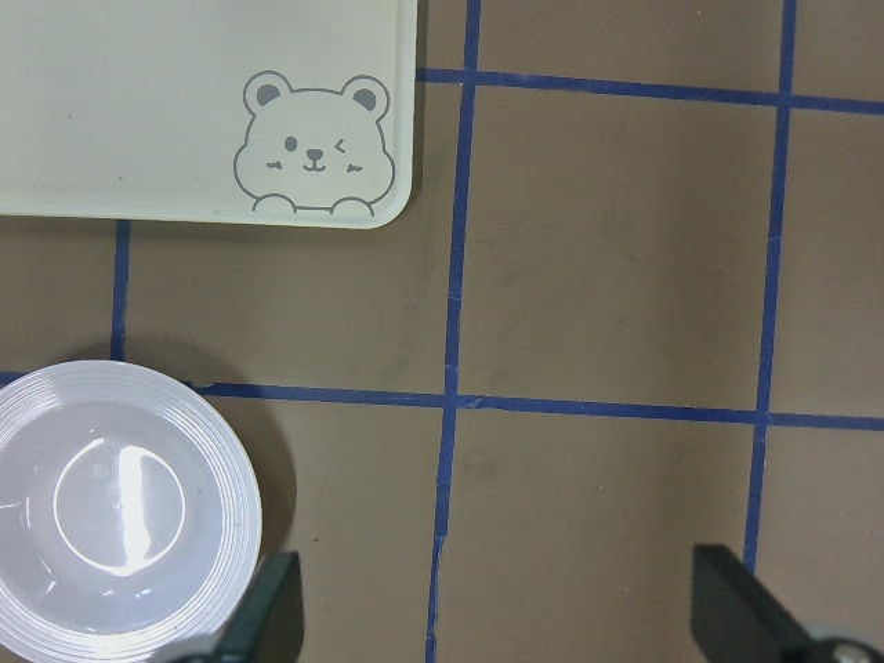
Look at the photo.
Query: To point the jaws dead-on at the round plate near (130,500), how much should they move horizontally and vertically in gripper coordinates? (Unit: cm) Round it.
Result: It's 24 cm left and 10 cm down.
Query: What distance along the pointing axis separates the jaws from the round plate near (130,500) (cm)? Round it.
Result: 30 cm ahead.
